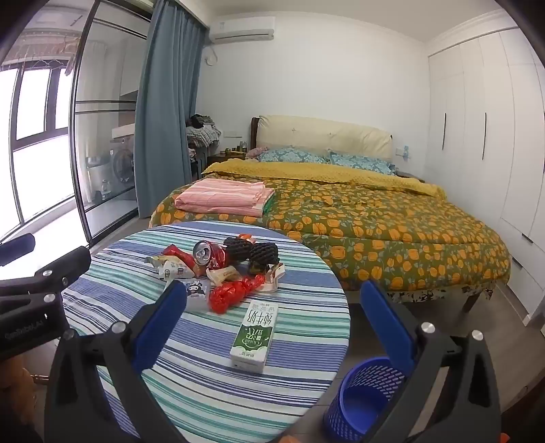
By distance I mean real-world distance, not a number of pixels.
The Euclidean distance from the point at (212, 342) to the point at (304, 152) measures 2.1 m.
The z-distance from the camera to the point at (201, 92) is 2.3 m.
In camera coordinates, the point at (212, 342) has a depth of 0.3 m.
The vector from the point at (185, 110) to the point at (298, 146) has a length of 1.5 m.
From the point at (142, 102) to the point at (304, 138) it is 1.7 m.
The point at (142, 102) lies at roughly 1.3 m from the camera.
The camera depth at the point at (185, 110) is 2.2 m.
